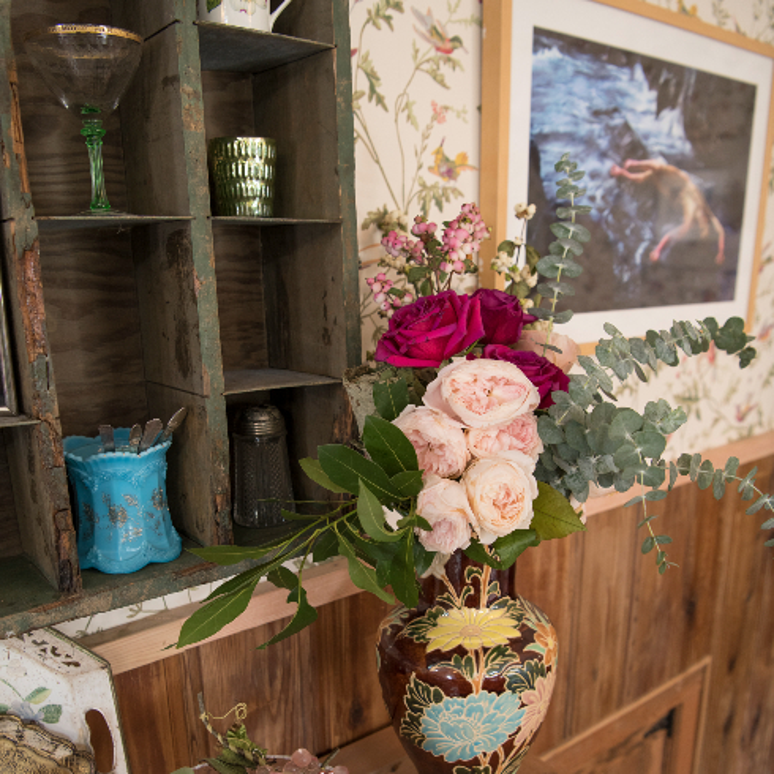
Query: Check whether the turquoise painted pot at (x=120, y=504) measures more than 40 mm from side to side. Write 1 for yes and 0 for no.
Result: 1
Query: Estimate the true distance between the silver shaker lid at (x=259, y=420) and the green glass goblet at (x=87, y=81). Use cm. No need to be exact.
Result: about 35 cm
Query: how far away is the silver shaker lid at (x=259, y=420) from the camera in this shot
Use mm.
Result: about 991 mm
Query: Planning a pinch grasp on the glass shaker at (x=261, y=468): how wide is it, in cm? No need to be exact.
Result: about 5 cm
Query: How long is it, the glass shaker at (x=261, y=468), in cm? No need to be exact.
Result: about 12 cm
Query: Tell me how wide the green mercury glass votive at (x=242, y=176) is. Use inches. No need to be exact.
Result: about 3 in
